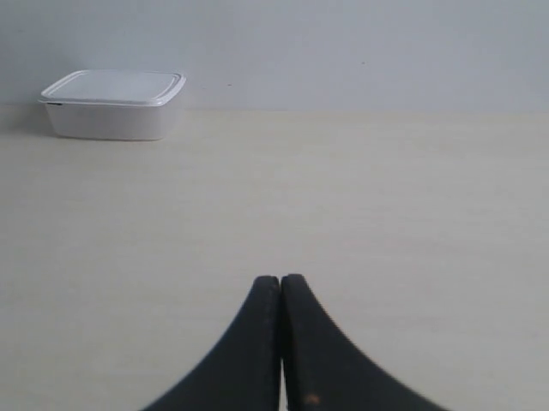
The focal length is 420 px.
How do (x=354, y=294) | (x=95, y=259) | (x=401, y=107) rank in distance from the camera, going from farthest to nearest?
(x=401, y=107) → (x=95, y=259) → (x=354, y=294)

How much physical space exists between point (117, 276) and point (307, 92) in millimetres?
425

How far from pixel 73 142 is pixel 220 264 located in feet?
1.152

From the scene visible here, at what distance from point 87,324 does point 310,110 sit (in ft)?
1.565

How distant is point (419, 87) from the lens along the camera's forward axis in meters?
0.653

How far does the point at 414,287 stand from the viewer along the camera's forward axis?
36.3cm

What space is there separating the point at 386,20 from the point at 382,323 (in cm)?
44.5

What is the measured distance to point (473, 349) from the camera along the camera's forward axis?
0.311 metres

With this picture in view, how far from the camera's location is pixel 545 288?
0.361 meters

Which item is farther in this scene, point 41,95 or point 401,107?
point 401,107

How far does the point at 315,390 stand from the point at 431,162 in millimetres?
525

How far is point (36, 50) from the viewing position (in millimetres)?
687

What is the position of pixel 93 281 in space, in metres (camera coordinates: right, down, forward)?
(-0.158, 0.081, 0.375)

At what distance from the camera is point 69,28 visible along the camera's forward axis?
0.661m

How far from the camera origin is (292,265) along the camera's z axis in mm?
388

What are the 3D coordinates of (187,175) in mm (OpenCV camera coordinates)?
(-107, -18, 527)

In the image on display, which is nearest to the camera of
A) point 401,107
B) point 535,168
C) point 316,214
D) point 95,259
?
point 95,259

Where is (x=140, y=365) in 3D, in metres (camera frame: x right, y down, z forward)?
(-0.095, 0.125, 0.304)

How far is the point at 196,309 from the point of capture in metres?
0.345

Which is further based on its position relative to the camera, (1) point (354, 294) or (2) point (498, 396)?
(1) point (354, 294)

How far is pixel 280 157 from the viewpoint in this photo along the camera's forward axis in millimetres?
564

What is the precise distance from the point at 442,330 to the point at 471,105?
44.9 centimetres

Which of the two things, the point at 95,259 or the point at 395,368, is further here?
the point at 95,259
